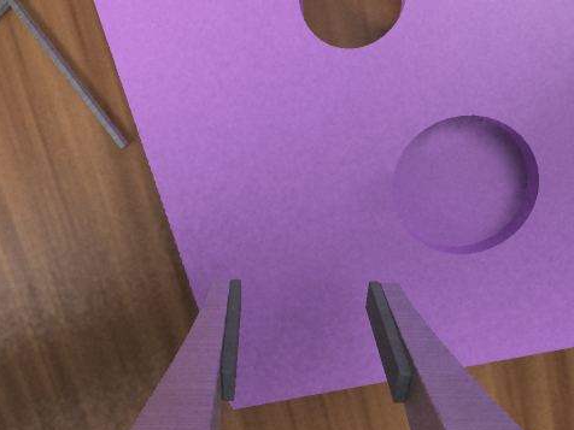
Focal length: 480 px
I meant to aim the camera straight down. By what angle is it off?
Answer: 13 degrees
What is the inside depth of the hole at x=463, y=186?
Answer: 1 centimeter
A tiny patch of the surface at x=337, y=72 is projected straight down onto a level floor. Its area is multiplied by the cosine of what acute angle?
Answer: 0 degrees
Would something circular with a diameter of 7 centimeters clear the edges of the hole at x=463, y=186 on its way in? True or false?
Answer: False
